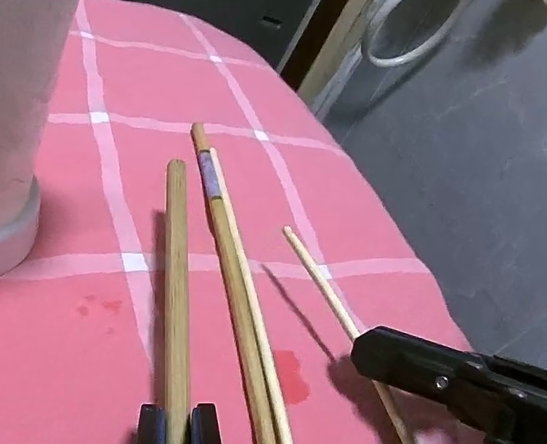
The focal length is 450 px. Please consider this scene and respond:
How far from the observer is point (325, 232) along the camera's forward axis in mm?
281

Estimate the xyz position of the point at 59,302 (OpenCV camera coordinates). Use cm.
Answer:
(-8.5, 3.1, 16.1)

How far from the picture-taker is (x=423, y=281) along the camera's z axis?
1.005ft

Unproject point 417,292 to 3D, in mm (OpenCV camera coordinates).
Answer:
(99, 43, 291)

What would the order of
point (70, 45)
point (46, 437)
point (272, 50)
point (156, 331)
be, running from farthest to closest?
point (272, 50)
point (70, 45)
point (156, 331)
point (46, 437)

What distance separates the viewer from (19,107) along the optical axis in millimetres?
106

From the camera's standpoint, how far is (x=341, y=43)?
0.91 metres

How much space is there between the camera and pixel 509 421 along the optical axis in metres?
0.10

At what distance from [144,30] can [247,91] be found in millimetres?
111

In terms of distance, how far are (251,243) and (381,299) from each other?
8.8cm

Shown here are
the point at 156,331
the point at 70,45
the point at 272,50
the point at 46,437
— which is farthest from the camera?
the point at 272,50

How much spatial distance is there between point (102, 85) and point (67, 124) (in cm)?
5.4

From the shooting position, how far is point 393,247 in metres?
0.31

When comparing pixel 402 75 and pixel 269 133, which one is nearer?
pixel 269 133

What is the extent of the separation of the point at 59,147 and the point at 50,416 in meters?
0.15

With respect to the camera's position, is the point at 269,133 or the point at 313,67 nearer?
the point at 269,133

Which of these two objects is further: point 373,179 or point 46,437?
point 373,179

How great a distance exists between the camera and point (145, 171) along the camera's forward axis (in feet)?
0.78

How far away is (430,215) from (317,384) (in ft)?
2.44

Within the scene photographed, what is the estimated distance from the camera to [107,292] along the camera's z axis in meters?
0.18

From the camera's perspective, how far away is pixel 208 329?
7.32 inches

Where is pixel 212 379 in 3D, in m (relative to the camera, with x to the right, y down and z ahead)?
(-0.023, 0.063, 0.169)
